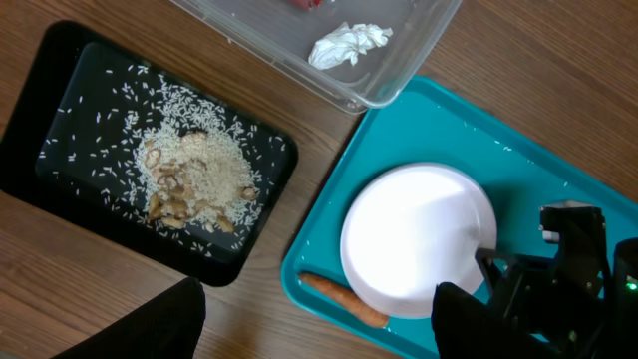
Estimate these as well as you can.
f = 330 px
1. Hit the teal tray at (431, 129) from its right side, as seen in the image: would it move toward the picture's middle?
yes
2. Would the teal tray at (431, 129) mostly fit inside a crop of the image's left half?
no
